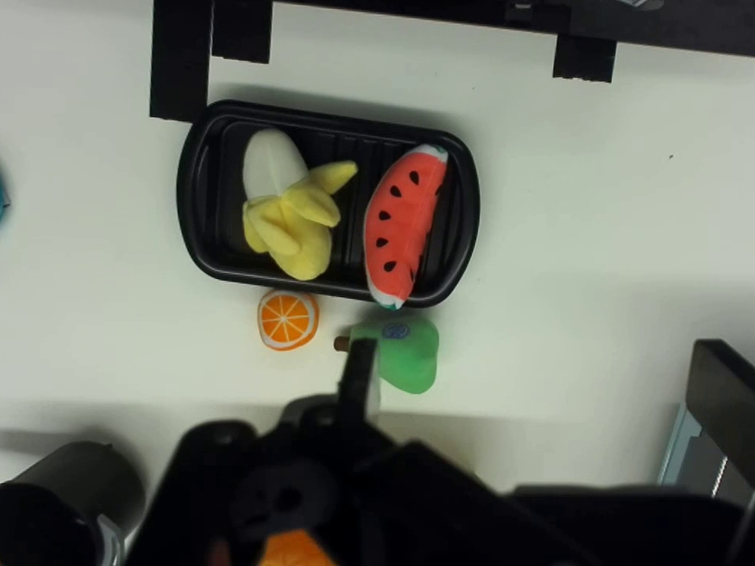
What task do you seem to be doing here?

Putting toy food in a tray

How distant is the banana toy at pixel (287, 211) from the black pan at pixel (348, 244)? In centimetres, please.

7.3

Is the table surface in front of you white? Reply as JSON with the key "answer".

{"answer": "yes"}

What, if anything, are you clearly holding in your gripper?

Nothing that can be clearly seen

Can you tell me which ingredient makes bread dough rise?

Yeast

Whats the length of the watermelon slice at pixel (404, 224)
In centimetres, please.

12.9

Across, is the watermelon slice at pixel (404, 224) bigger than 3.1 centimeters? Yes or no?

yes

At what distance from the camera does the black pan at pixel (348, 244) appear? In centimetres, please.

52.2

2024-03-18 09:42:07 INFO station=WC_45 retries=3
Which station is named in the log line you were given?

The station is WC_45.

